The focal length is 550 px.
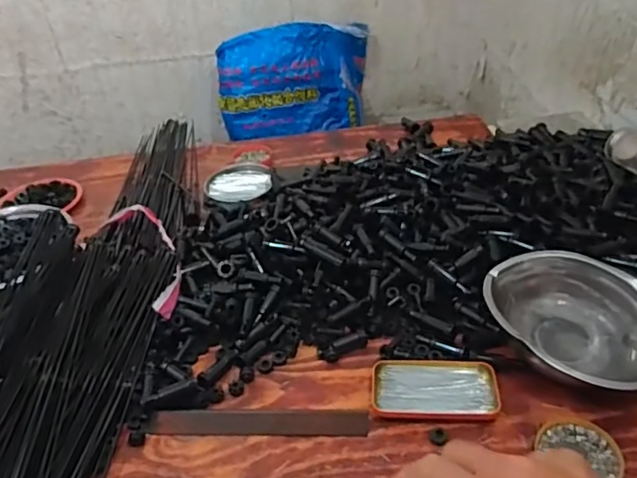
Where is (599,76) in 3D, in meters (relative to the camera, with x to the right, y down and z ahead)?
(0.592, -0.342, 1.166)

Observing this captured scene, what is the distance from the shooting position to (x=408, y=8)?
1.939 m

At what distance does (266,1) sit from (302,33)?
0.672 ft

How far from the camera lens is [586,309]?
2.410 ft

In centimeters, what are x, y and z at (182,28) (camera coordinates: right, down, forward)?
(-46.1, -71.3, 188.1)

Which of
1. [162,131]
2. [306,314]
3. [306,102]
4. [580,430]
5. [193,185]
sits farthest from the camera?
[306,102]

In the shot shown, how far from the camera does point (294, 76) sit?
1791 mm

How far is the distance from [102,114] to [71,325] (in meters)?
1.485

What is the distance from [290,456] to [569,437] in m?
0.304

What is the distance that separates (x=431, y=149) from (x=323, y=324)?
1.646 ft

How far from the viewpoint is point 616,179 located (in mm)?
920

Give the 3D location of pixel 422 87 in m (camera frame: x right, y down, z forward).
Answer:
(0.398, -0.580, 2.125)

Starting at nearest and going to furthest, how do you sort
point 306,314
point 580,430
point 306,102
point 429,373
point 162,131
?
point 580,430, point 429,373, point 306,314, point 162,131, point 306,102

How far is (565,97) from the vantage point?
131.8 cm

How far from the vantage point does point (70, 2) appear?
5.815ft

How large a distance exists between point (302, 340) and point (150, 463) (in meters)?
0.240

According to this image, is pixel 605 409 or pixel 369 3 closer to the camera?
pixel 605 409

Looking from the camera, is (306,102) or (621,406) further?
(306,102)

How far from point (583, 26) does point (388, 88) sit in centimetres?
95.3

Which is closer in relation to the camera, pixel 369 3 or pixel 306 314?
pixel 306 314

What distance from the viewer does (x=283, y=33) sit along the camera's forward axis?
1.762m

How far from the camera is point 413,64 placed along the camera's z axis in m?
2.072

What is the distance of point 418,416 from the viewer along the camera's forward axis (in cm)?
63.9
